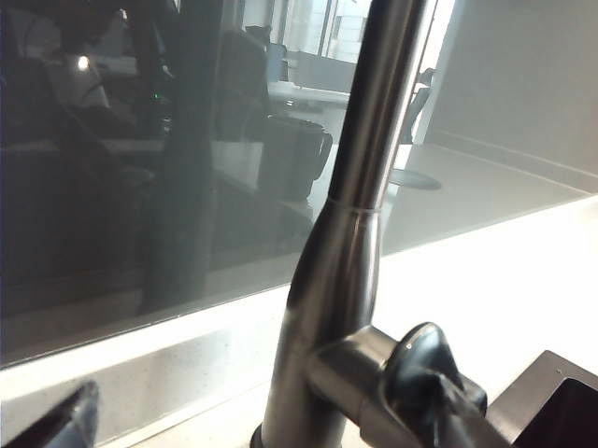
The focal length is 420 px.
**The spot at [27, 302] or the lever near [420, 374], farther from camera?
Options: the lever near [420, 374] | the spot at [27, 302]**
the spot at [27, 302]

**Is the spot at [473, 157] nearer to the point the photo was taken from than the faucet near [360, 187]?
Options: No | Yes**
No

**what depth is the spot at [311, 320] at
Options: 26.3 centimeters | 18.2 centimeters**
18.2 centimeters

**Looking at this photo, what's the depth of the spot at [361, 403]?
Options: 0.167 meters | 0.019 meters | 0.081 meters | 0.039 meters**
0.167 meters

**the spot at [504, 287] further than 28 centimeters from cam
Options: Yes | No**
Yes

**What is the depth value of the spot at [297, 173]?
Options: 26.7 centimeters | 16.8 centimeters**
26.7 centimeters

